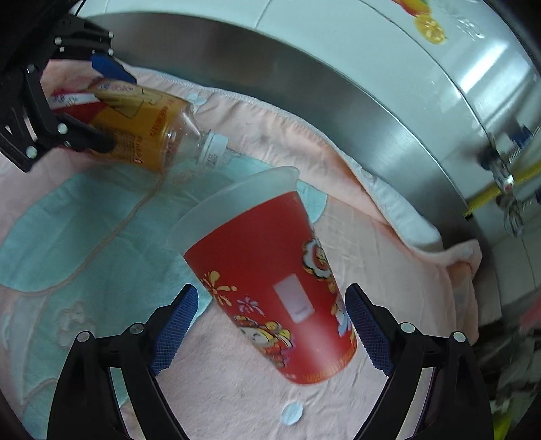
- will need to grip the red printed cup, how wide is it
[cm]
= 6.0
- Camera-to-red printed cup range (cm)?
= 8.7
